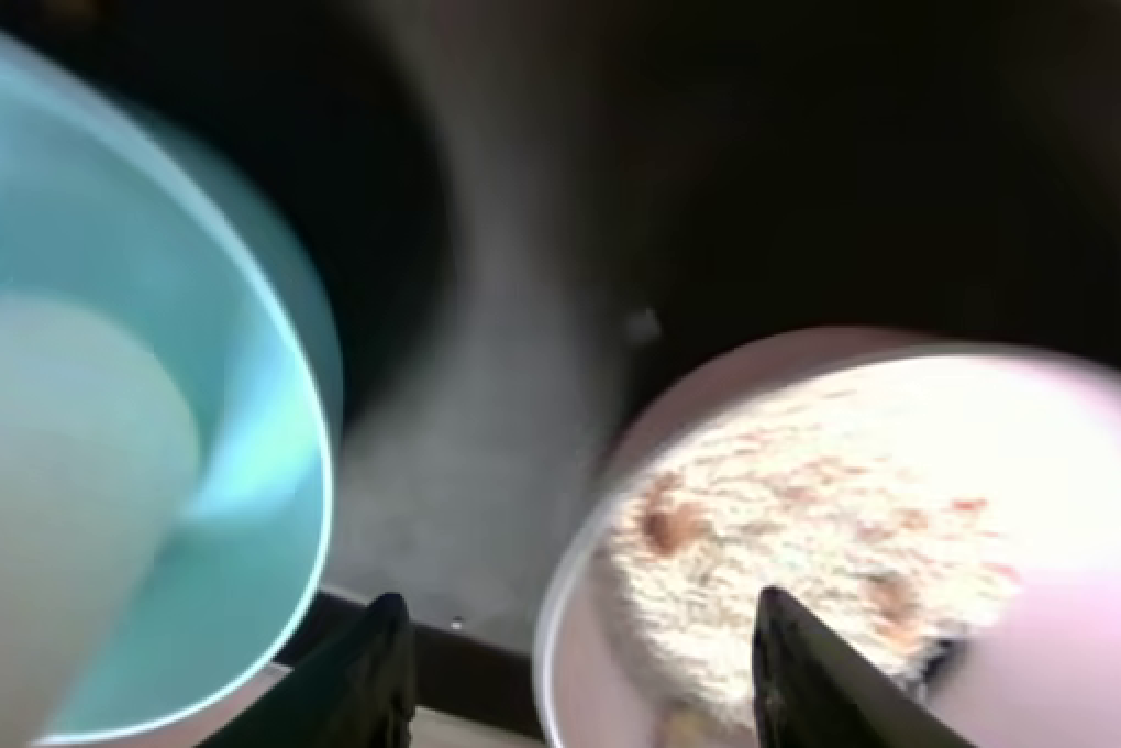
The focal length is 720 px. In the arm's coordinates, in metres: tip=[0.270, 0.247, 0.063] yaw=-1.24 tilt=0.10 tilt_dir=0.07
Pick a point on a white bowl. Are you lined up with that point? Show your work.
White bowl: pixel (1086, 691)
Where the gripper would land: (562, 439)
Gap right in the picture ≈ 0.105 m
Gap up in the picture ≈ -0.039 m
Picture right, in the arm's axes = (cos(yaw), sin(yaw)) = (cos(-1.24), sin(-1.24)) = (0.325, -0.946)
Picture up, in the arm's axes = (-sin(yaw), cos(yaw)) = (0.946, 0.325)
Move = gap right · picture right + gap up · picture up = 0.105 · (0.325, -0.946) + (-0.039) · (0.946, 0.325) = (-0.003, -0.112) m
New position = tip + move = (0.270, 0.247) + (-0.003, -0.112) = (0.267, 0.135) m
Length of the move = √((-0.003)² + (-0.112)²) = 0.112 m
Lined up (within 0.02 m)? 0.112 ≥ 0.02, so no
